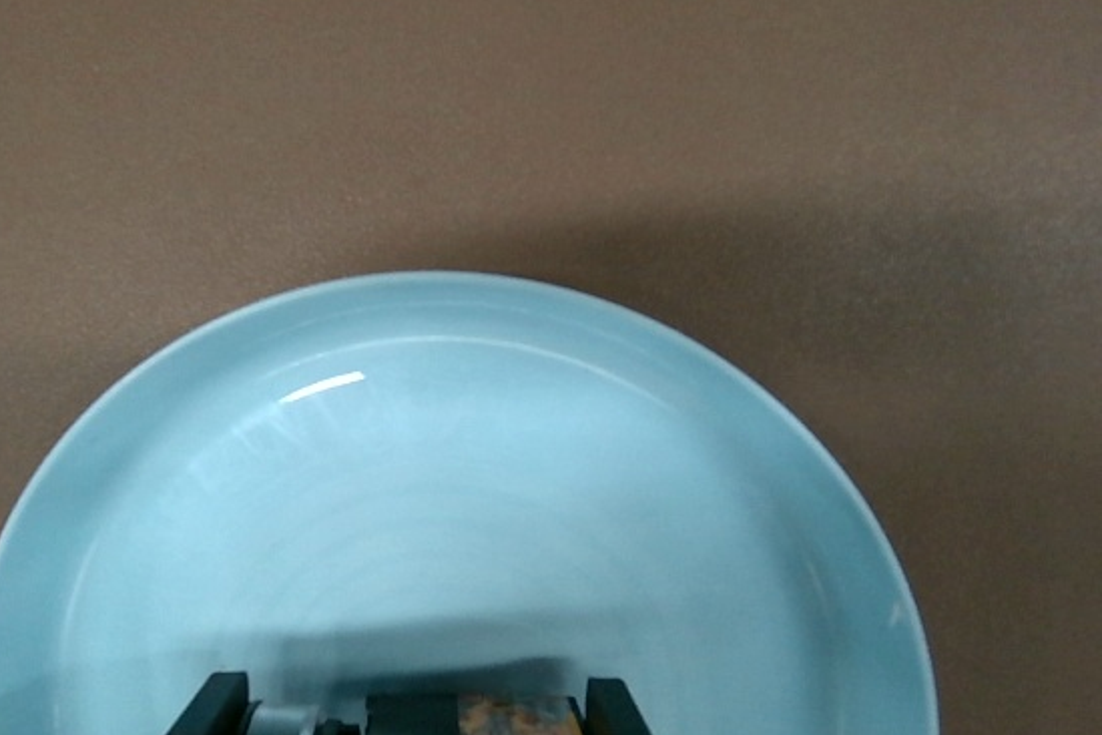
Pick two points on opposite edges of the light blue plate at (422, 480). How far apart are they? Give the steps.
Physical size ~ 16.5 cm
Edges: (1, 539), (892, 554)
Size in the image = sqrt((892 - 1)**2 + (554 - 539)**2) = 891 px
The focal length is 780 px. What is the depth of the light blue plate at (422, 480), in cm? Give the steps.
Depth = focal length * physical size / size in the image = 780 * 16.5 / 891 = 14.4 cm
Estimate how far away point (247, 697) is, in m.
0.158
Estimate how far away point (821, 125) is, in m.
0.145
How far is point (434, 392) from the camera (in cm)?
14.8
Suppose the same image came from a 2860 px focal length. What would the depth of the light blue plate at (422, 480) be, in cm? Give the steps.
Depth = focal length * physical size / size in the image = 2860 * 16.5 / 891 = 53.0 cm
